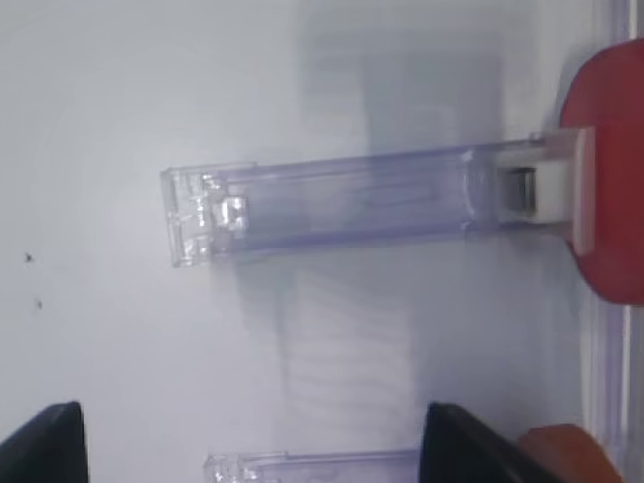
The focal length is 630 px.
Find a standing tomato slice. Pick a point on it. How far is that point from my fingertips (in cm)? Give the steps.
Where the fingertips would meet: at (255, 426), depth ≈ 12.1 cm
Standing tomato slice: at (617, 181), depth ≈ 18.5 cm
Forward = object depth − fingertip depth = 18.5 − 12.1 = 6.4 cm
Right of the fingertips ≈ 10.6 cm
Down from the fingertips ≈ -5.7 cm
Straight-line distance = √(forward² + right² + down²) = √(6.4² + 10.6² + (-5.7)²) = 13.6 cm
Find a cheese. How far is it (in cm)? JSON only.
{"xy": [572, 465], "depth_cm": 20.3}
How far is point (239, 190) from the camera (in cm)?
25.1
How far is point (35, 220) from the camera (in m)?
0.259
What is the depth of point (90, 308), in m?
0.266
